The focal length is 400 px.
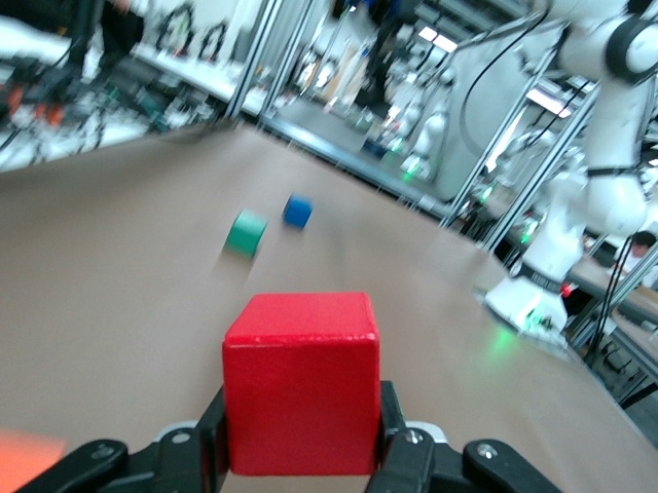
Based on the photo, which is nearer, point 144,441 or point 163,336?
point 144,441

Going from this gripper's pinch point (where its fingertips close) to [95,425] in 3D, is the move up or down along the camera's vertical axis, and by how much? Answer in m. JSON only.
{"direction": "down", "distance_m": 0.077}

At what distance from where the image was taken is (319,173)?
1578mm

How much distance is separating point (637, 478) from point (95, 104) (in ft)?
4.252

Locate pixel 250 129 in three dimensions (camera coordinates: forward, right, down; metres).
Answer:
(1.690, -0.348, -0.515)

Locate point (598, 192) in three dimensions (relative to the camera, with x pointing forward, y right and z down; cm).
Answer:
(80.6, 54.4, -11.9)

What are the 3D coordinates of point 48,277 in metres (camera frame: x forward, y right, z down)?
(0.428, -0.307, 0.029)

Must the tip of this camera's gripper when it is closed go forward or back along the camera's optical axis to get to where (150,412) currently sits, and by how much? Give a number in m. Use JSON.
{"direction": "forward", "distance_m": 0.183}

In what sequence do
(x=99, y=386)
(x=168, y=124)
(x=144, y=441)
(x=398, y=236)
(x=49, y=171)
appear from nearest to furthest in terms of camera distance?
(x=144, y=441), (x=99, y=386), (x=49, y=171), (x=168, y=124), (x=398, y=236)

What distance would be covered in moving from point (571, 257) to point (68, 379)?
984mm

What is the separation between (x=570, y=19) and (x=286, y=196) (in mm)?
729

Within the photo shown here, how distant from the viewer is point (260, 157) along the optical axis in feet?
4.435

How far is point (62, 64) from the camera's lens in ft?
3.169

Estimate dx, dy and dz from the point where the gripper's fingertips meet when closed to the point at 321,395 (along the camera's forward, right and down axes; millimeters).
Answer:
(-49, 7, -20)

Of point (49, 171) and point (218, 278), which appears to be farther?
point (49, 171)

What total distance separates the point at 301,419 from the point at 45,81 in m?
0.999

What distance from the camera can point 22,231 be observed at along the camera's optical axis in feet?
1.550

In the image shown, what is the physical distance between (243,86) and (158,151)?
78.1 centimetres

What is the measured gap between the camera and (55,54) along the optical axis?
1006mm

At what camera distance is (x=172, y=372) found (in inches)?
15.59

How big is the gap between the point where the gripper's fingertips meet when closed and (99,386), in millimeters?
272

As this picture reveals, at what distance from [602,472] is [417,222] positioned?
112.7 cm

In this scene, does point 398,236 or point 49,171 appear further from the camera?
point 398,236

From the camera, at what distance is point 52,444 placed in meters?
0.290

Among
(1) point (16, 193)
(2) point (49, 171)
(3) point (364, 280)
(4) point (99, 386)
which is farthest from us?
(3) point (364, 280)

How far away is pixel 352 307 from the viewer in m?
0.139

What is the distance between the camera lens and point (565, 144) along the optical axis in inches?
60.26
